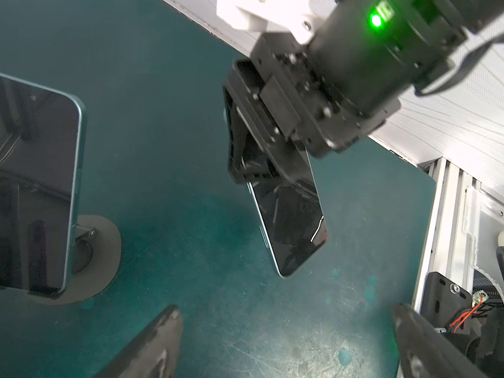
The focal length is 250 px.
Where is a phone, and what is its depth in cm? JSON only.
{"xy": [17, 122], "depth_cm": 15.4}
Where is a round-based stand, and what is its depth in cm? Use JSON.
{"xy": [90, 279], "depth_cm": 24.3}
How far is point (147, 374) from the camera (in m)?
0.074
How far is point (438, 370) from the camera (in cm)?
7.1
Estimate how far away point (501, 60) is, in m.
0.316
